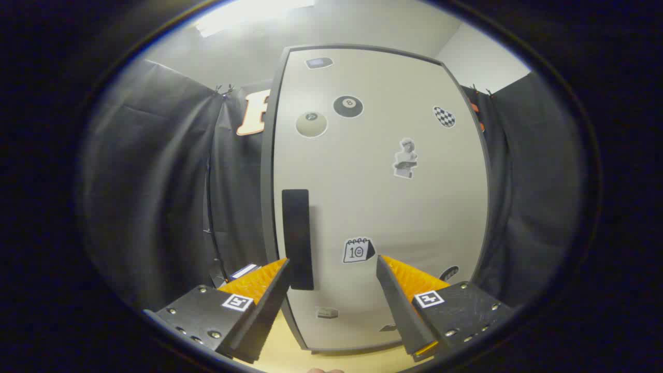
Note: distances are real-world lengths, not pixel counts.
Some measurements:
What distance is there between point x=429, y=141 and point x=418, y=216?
About 118 mm
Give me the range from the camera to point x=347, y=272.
About 192 mm
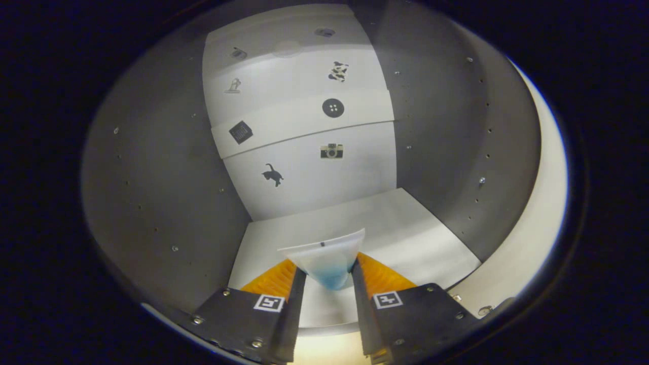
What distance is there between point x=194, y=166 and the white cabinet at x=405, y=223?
About 361 mm
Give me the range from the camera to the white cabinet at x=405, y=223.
About 260 mm
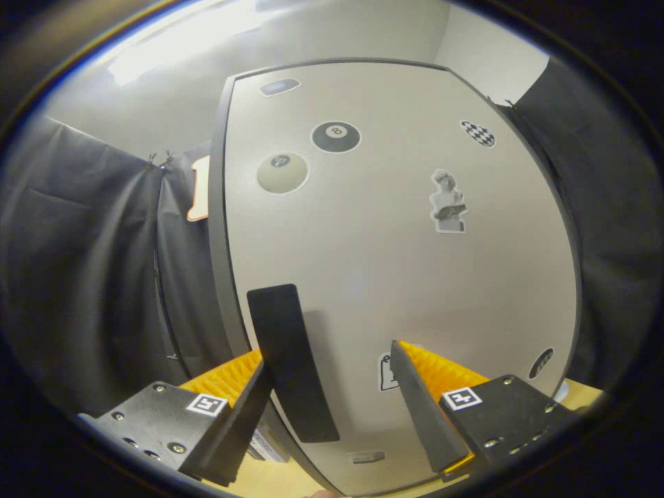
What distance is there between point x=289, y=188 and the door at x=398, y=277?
About 112 mm
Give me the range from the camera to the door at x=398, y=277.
About 156 mm
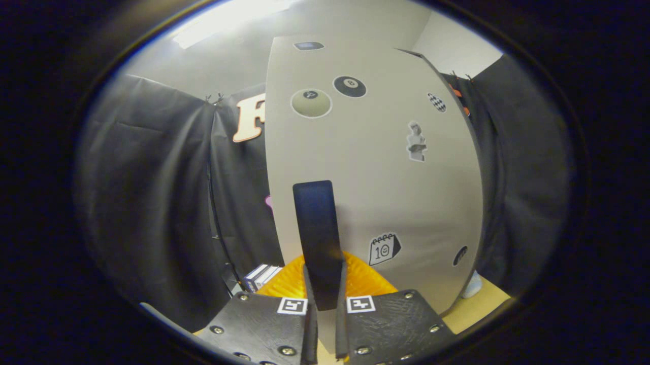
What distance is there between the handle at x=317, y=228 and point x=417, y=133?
About 157 mm
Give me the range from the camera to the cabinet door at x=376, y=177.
About 148 mm
